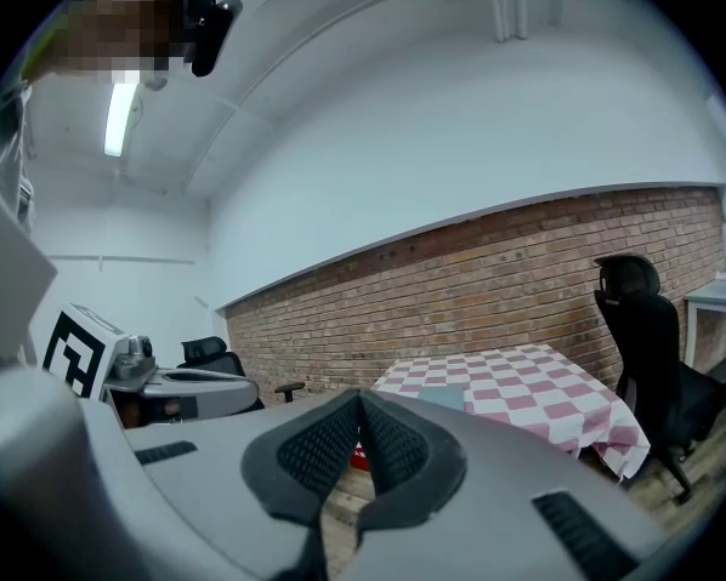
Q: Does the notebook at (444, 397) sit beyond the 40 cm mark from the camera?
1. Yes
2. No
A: 1
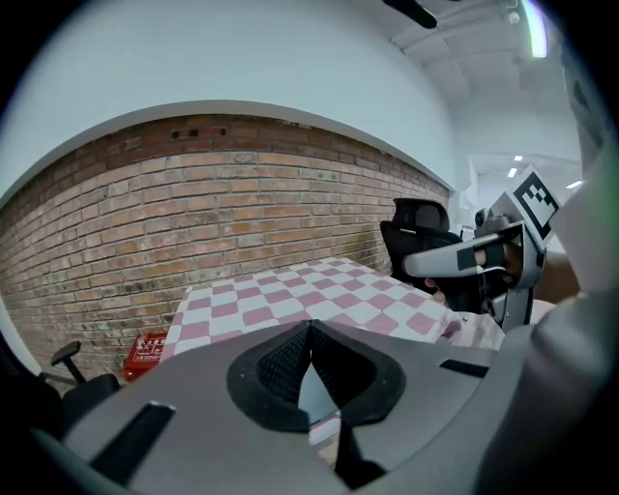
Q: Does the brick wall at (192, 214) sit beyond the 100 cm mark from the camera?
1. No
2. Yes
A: 1
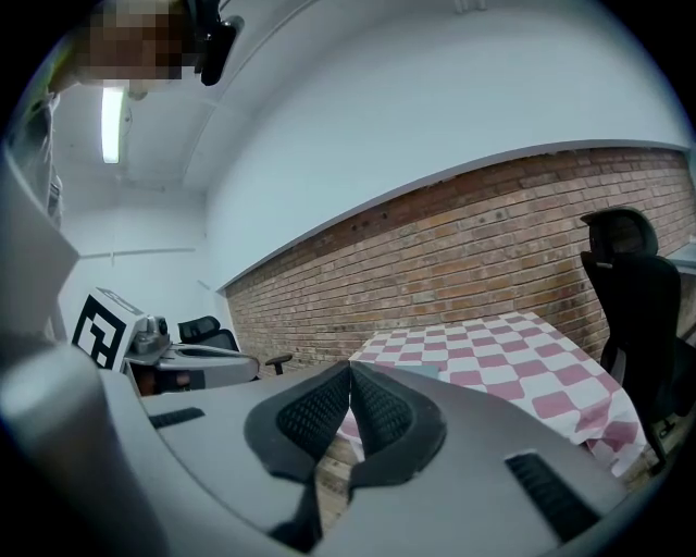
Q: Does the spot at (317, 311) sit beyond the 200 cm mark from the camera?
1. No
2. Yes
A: 1
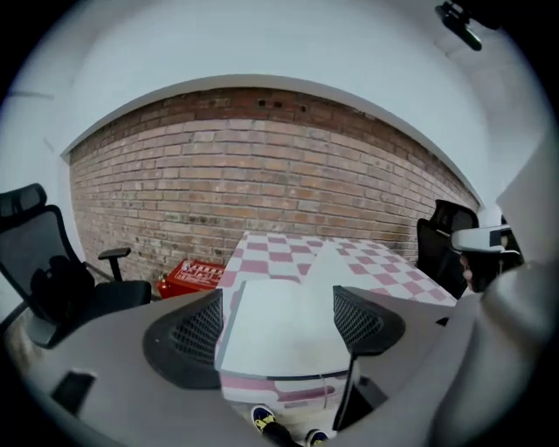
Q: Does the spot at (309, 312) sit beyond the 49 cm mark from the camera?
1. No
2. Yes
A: 1
